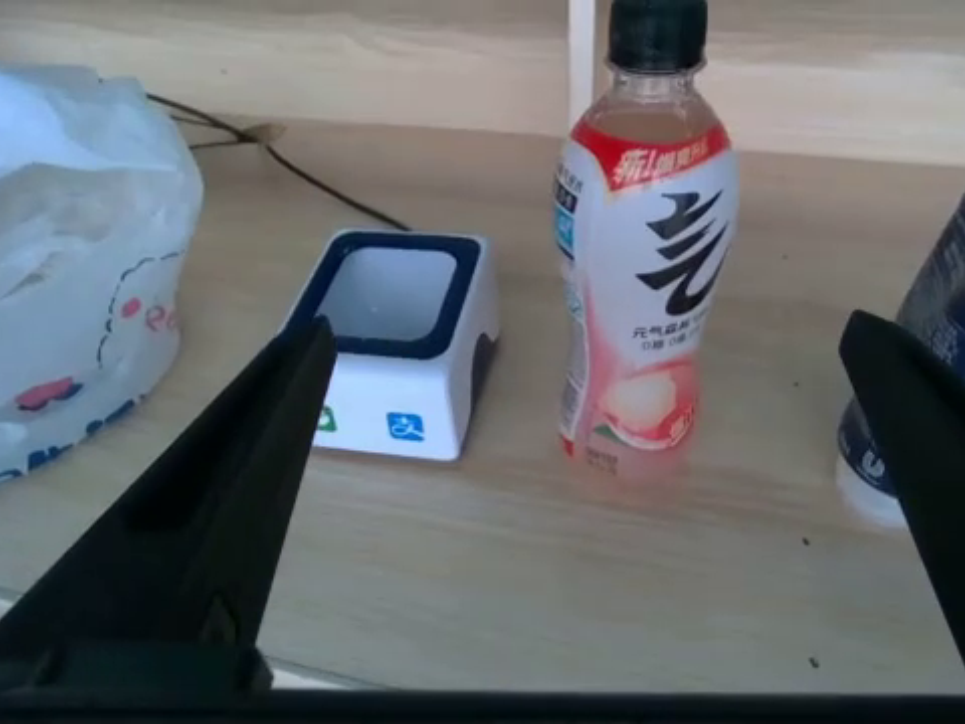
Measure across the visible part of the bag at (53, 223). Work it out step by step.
Actual span ≈ 21.0 cm
Endpoints: (53, 67), (53, 459)
Span in pixels = 459 - 67 = 392 px
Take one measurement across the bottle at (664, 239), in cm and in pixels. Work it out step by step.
Actual span ≈ 5.9 cm
Endpoints: (557, 239), (730, 239)
Span in pixels = 730 - 557 = 173 px
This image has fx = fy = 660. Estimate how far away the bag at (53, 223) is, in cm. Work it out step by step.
Distance from the camera = focal length * actual span / span in pixels = 660 * 21.0 / 392 = 35.4 cm
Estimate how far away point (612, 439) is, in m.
0.279
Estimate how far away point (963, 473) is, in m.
0.088
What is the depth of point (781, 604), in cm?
26.7
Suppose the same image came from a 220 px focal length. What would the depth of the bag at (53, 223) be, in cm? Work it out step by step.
Distance from the camera = focal length * actual span / span in pixels = 220 * 21.0 / 392 = 11.8 cm
